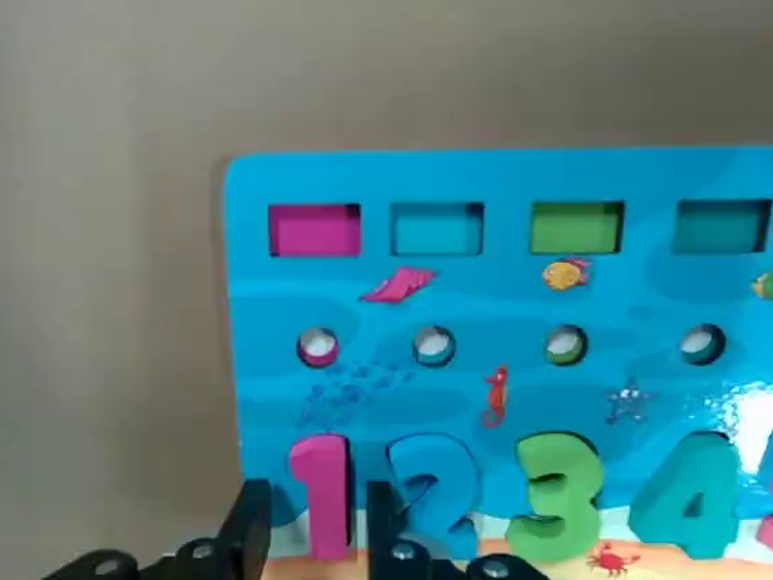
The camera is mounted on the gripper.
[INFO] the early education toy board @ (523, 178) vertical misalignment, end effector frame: Up by 3.7 in
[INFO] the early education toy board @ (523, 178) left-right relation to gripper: Right
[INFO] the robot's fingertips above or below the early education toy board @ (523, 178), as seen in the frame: Below
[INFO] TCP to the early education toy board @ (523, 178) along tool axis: 0.2 in
